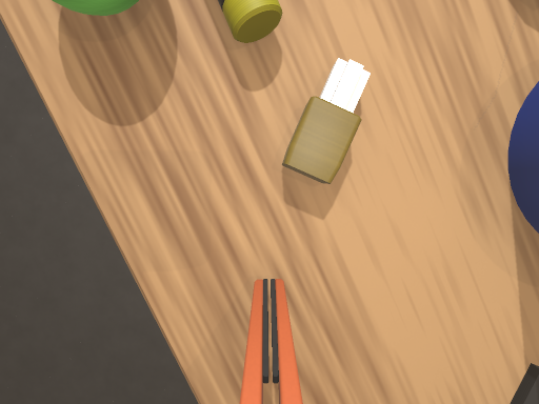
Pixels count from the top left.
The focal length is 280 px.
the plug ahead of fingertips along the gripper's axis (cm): 1.9
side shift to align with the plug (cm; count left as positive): -1.9
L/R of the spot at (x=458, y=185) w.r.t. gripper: right
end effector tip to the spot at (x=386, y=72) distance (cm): 8.7
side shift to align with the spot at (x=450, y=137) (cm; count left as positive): -6.7
